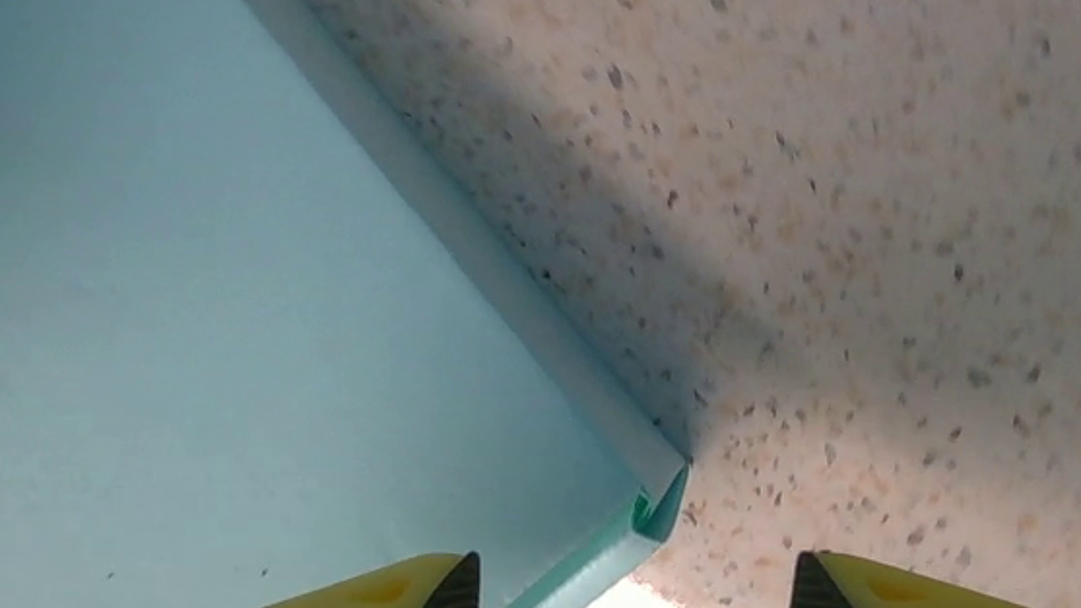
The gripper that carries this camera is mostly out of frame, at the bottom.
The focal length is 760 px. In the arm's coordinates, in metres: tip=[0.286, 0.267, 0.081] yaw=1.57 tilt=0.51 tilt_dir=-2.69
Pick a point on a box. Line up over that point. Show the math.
Box: at (286, 377)
Where the gripper would land: (713, 467)
Gap right in the image ≈ -0.066 m
Gap up in the image ≈ 0.023 m
Image right, in the arm's axes = (cos(yaw), sin(yaw)) = (cos(1.57), sin(1.57)) = (0.001, 1.000)
Image up, in the arm's axes = (-sin(yaw), cos(yaw)) = (-1.000, 0.001)
Move = gap right × image right + gap up × image up = -0.066 × (0.001, 1.000) + 0.023 × (-1.000, 0.001) = (-0.023, -0.066) m
New position = tip + move = (0.286, 0.267) + (-0.023, -0.066) = (0.263, 0.201) m
Distance to move = √((-0.023)² + (-0.066)²) = 0.070 m
Lined up already (within 0.02 m)? 0.070 ≥ 0.02, so no
